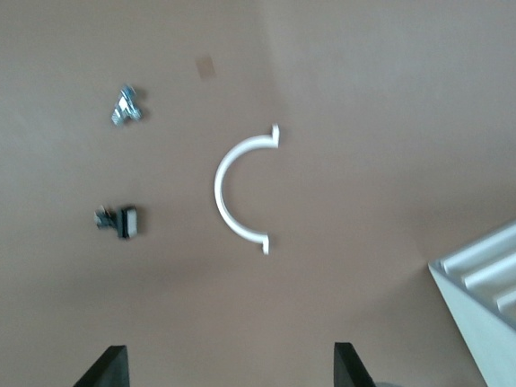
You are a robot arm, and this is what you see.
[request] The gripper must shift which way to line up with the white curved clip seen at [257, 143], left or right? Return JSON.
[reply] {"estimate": "right"}
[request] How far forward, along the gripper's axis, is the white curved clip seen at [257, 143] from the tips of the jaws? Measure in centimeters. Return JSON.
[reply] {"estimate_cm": 37.9}
